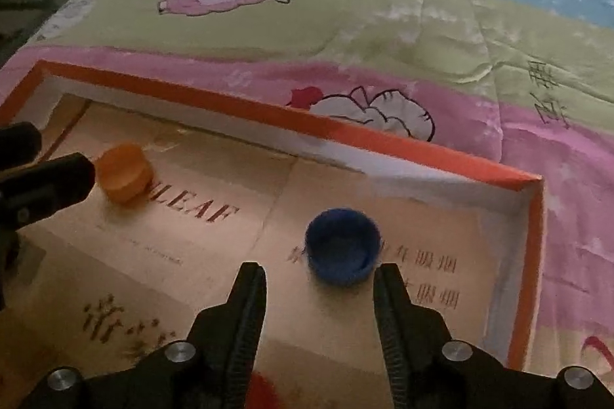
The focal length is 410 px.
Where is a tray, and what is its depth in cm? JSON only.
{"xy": [291, 118], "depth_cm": 17.9}
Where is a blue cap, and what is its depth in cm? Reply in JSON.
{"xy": [344, 237], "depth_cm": 16.2}
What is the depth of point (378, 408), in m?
0.132
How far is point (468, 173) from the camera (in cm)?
16.4
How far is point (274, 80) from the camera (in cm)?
23.3
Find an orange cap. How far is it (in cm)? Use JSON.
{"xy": [124, 174], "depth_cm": 18.5}
